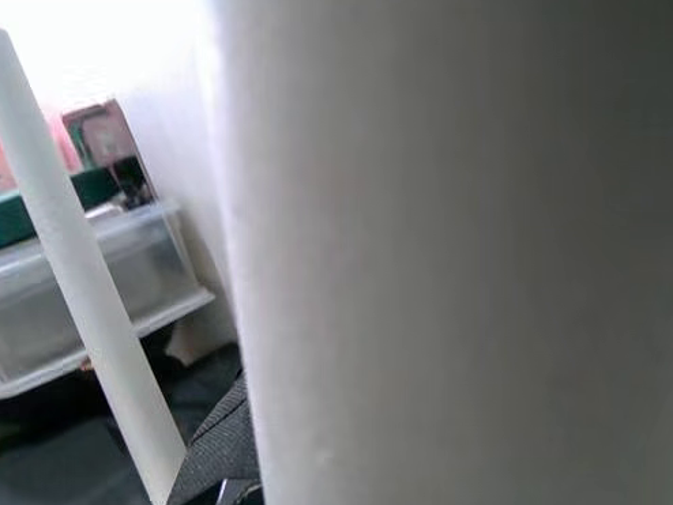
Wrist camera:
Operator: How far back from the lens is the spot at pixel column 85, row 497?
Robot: 22.6 inches
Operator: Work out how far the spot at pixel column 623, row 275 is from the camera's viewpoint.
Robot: 1.7 inches
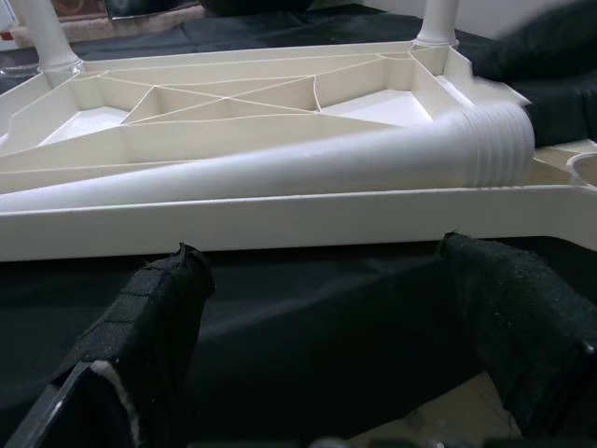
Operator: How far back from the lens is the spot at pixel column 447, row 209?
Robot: 6.9 inches
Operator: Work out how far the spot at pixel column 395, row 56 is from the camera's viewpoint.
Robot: 17.0 inches
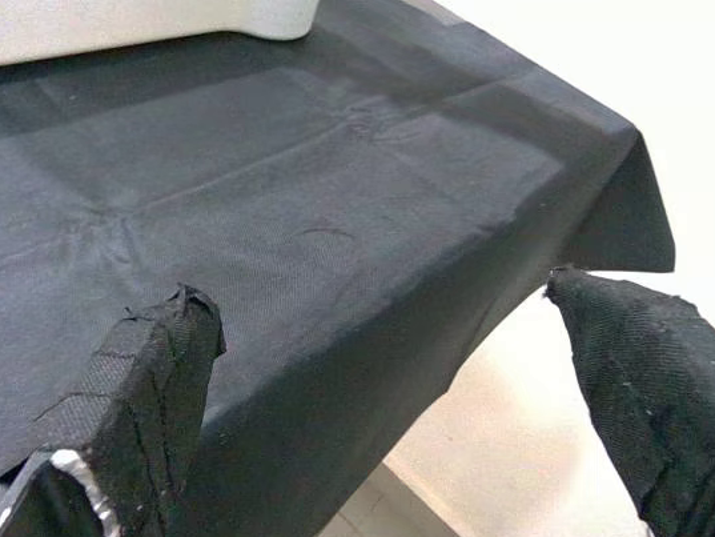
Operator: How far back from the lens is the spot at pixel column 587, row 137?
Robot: 14.9 inches
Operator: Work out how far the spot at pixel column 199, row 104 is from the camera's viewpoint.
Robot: 10.7 inches
